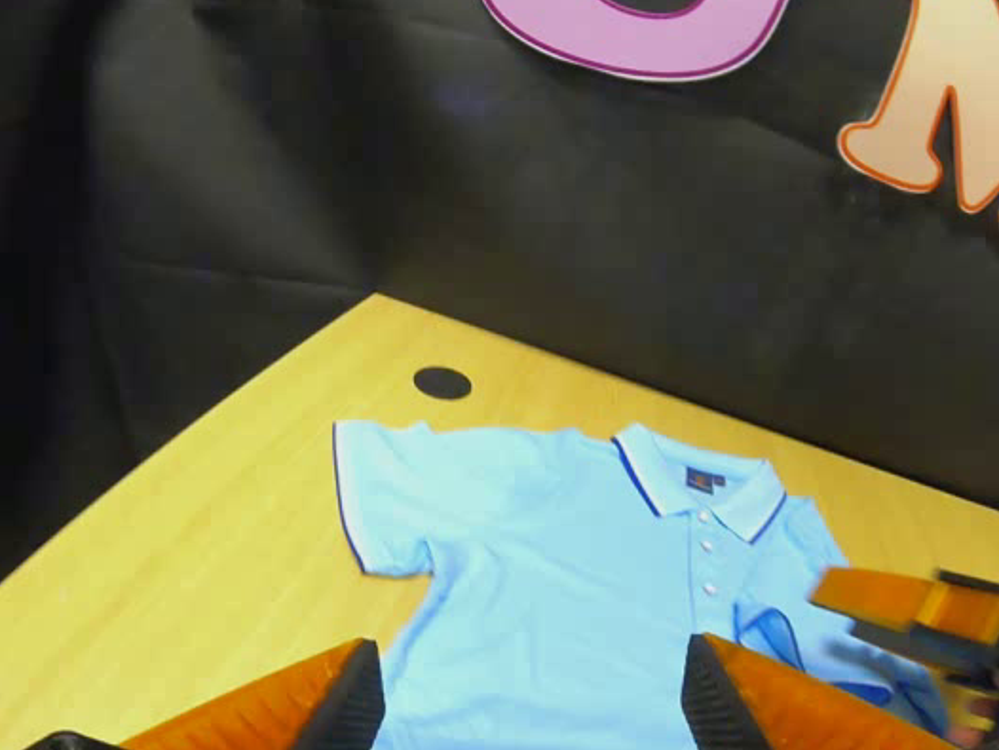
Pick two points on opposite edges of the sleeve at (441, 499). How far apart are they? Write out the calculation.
Actual span ≈ 12.1 cm
Endpoints: (339, 499), (513, 499)
Span in pixels = 513 − 339 = 174 px
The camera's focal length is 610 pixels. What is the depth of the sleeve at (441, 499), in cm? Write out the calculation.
Distance = focal length × actual span / span in pixels = 610 × 12.1 / 174 = 42.4 cm
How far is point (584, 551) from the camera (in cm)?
39.4
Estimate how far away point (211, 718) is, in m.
0.094
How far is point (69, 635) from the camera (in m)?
0.217
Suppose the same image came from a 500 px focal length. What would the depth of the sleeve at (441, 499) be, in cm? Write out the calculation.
Distance = focal length × actual span / span in pixels = 500 × 12.1 / 174 = 34.8 cm
